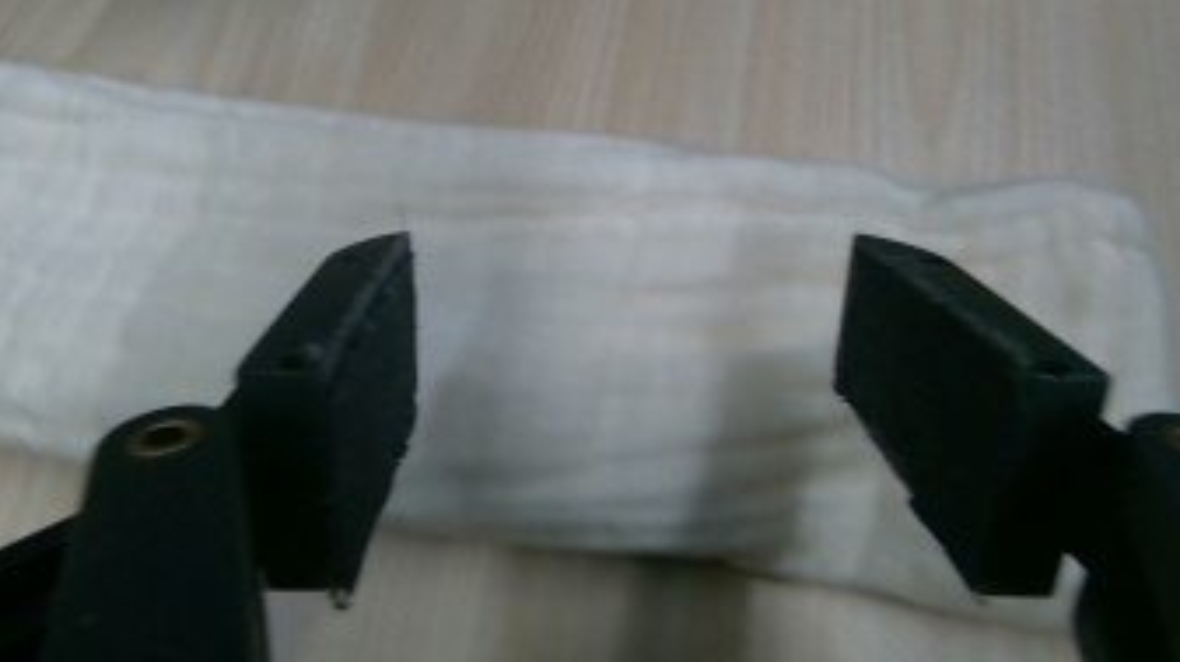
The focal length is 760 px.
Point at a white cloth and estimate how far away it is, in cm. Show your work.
Pixel: (82, 225)
Edge pixels: (455, 529), (506, 130)
Apparent span = √((506 − 455)² + (529 − 130)²) = 402 px
True span ≈ 7.8 cm
Distance from the camera = focal length × true span ÷ apparent span = 760 × 7.8 ÷ 402 = 14.7 cm
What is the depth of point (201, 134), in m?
0.159
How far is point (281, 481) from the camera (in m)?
0.068
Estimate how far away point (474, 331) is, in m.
0.140
